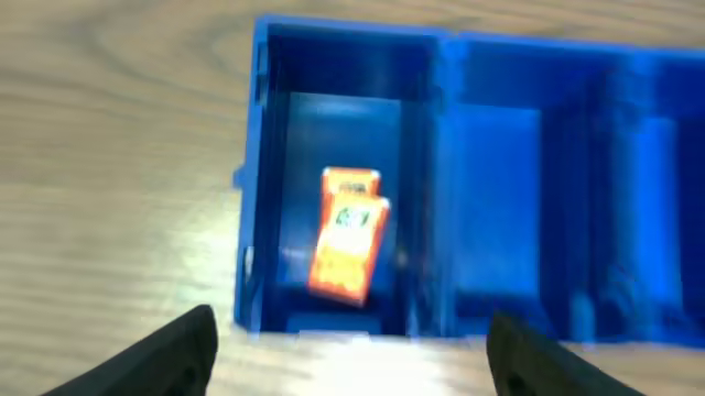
Can u tell how long the orange candy seen at (356, 212) is
Reply in plain English.
Answer: 6.2 centimeters end to end.
how wide the orange candy seen at (356, 212) is? Reply in plain English.
Answer: Close to 3.4 centimeters.
depth from camera for the blue three-bin tray seen at (530, 136)
Reply in plain English.
Answer: Roughly 27.1 centimeters from the viewpoint.
